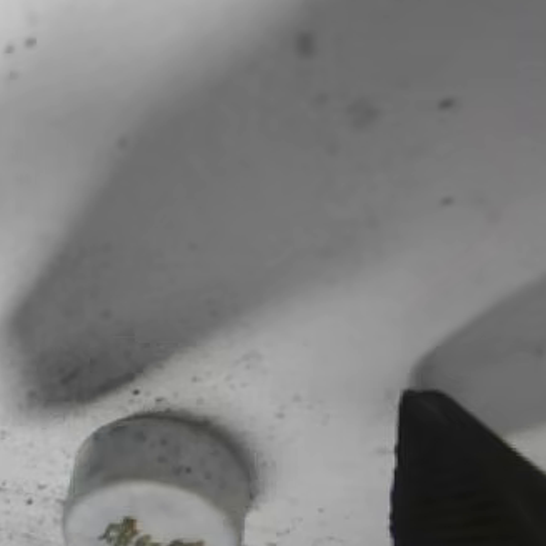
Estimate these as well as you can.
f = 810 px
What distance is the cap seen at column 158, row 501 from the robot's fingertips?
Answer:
About 0.009 m.
